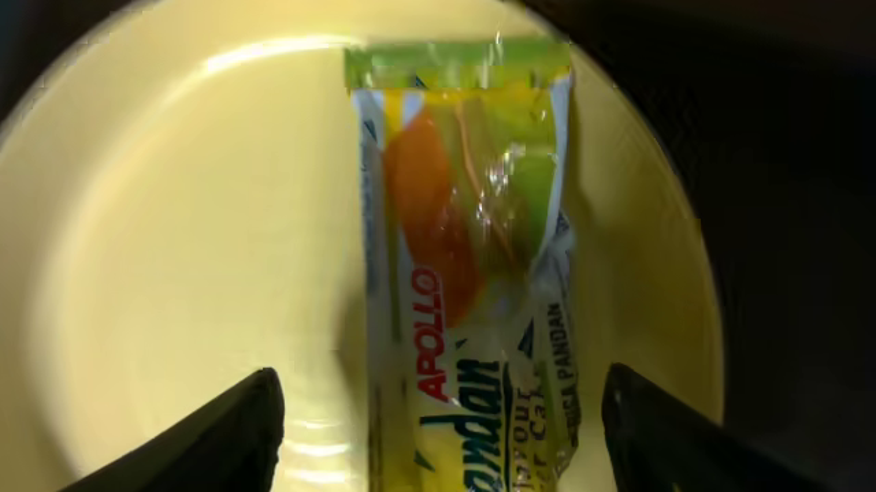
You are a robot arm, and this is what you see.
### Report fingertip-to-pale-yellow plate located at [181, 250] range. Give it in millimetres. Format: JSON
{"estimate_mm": 84}

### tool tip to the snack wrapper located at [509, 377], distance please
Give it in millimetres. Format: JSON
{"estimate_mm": 22}

